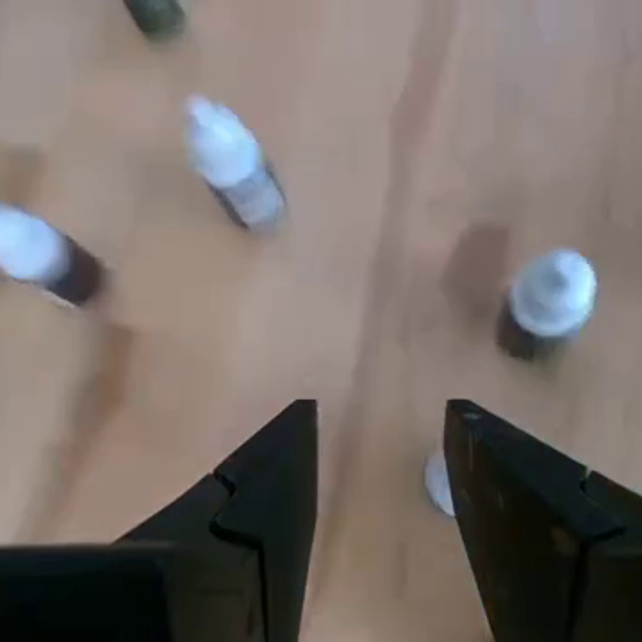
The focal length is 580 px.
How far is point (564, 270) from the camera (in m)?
0.12
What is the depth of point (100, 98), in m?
0.22
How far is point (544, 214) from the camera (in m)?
0.18
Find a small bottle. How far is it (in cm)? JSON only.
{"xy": [225, 150], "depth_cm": 15.4}
